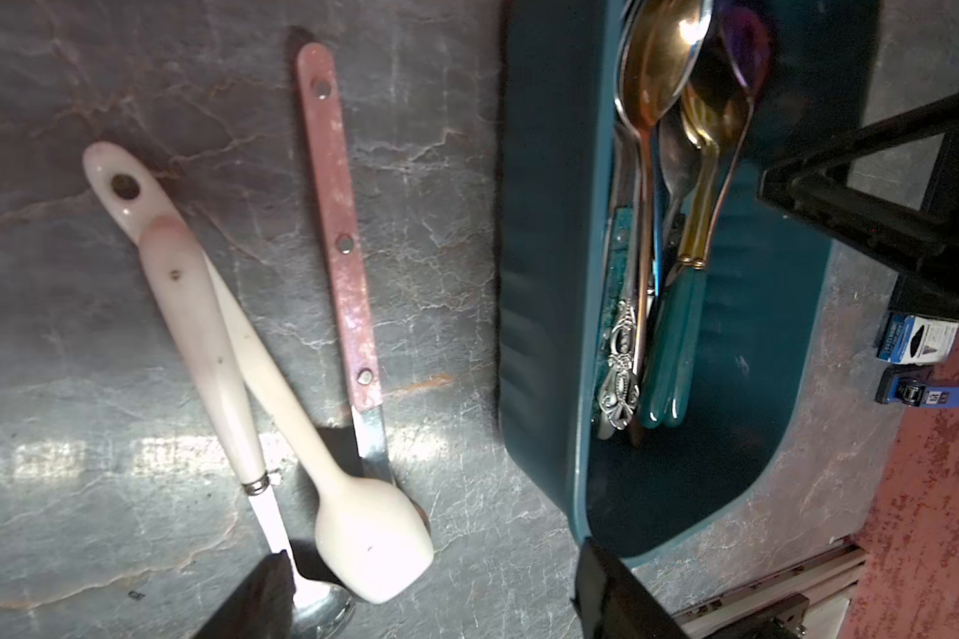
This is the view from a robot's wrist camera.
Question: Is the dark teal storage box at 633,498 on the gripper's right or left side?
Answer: right

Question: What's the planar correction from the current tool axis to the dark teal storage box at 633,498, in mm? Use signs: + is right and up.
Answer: (96, -78)

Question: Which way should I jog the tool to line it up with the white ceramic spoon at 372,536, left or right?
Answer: left

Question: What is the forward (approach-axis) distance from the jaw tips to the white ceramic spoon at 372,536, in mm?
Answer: 49

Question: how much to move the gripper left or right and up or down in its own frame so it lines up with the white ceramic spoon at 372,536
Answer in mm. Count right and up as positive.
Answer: (-24, -50)

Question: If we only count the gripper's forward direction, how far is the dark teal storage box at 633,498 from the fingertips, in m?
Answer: 0.091

